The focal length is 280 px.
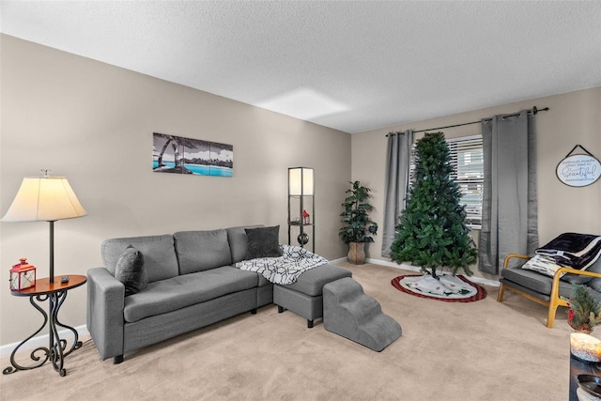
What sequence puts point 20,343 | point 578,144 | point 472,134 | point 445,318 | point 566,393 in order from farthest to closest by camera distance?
point 472,134 > point 578,144 > point 445,318 > point 20,343 > point 566,393

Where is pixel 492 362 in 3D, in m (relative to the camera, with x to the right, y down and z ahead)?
(1.51, 1.27, 2.22)

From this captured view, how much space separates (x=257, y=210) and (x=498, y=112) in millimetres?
3854

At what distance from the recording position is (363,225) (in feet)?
18.5

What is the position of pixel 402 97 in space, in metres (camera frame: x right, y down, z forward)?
(1.38, -1.40, 3.83)

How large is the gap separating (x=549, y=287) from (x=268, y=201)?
352 cm

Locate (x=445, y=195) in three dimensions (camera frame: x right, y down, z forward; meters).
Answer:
(2.02, -0.07, 3.95)

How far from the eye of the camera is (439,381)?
198cm

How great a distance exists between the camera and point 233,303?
289cm

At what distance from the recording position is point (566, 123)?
3.67 m

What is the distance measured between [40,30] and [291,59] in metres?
2.08

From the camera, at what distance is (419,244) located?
3.96 m

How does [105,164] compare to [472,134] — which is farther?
[472,134]

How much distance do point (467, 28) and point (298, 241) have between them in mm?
3332

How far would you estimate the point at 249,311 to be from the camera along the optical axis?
10.5 feet

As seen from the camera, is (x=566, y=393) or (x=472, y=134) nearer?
(x=566, y=393)

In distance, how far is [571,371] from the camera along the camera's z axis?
51.9 inches

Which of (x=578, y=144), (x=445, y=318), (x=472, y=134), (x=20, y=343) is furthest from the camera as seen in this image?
(x=472, y=134)

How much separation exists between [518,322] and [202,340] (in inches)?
125

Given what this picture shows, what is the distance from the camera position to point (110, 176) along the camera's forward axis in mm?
2893

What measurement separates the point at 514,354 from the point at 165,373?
109 inches

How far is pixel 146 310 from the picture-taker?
229cm

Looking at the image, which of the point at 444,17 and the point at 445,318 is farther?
the point at 445,318
